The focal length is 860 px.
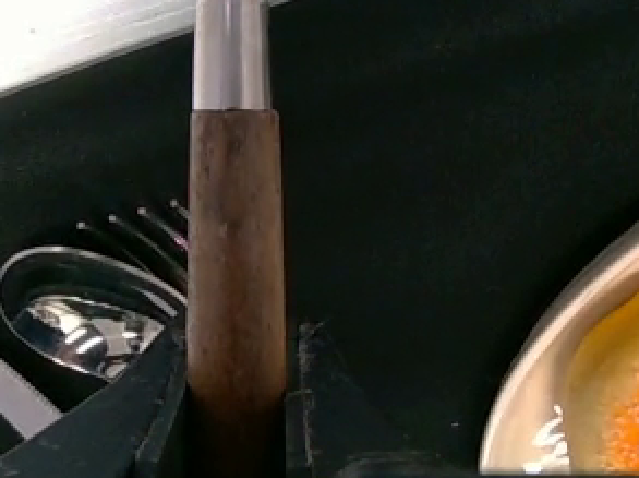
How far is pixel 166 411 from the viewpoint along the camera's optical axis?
99 millimetres

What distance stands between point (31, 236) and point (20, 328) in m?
0.024

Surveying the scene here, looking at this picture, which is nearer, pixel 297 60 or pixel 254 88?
pixel 254 88

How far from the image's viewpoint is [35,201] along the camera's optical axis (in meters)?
0.169

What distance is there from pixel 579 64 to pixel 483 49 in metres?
0.019

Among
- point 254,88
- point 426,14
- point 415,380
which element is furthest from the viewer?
point 415,380

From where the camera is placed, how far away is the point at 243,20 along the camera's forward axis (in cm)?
10.1

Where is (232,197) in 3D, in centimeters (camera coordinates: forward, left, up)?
(10.0, 1.0, 0.5)

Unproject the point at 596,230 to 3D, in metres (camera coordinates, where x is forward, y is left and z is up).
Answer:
(0.187, -0.059, 0.002)

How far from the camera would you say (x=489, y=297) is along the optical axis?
198 millimetres

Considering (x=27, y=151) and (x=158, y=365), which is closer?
(x=158, y=365)

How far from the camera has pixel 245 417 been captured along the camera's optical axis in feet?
0.327

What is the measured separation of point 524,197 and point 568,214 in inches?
0.43

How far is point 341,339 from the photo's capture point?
0.672ft

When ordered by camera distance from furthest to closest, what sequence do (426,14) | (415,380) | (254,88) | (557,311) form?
(415,380) → (557,311) → (426,14) → (254,88)

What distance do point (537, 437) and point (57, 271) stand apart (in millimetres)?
126

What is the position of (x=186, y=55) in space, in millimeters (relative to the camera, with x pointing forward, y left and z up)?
(162, 25, 35)

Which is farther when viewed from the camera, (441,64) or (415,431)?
(415,431)

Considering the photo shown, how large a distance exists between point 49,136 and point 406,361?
100mm

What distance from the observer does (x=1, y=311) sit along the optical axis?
7.05 inches

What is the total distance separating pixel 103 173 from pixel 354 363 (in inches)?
3.12

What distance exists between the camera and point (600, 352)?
0.603ft

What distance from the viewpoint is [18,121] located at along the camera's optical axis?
164mm
